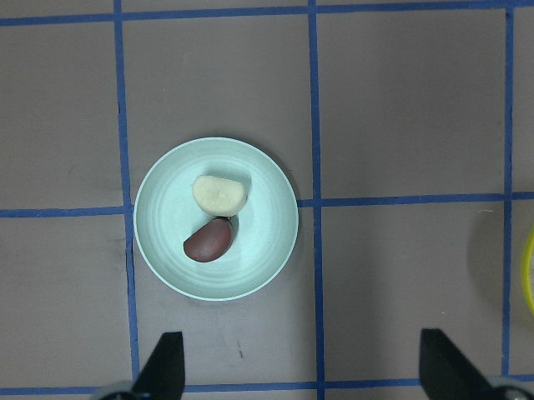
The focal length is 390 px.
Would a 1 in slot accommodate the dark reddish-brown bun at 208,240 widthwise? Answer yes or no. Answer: No.
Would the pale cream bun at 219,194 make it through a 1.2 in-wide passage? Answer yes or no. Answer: No.
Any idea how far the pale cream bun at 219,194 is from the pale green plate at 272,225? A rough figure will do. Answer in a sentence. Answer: My estimate is 3 in.
